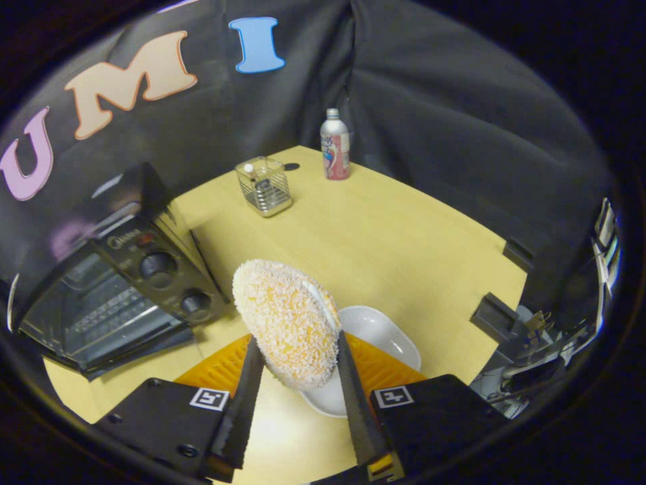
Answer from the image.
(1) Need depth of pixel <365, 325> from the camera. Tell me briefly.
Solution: Looks like 24.2 centimetres.
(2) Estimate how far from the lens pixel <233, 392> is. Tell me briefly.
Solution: The depth is 6.6 centimetres.
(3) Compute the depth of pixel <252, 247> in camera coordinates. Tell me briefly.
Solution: Pixel <252, 247> sits about 35.0 centimetres away.
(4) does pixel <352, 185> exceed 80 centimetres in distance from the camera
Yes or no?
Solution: no
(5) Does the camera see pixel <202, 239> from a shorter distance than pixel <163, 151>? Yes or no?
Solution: yes
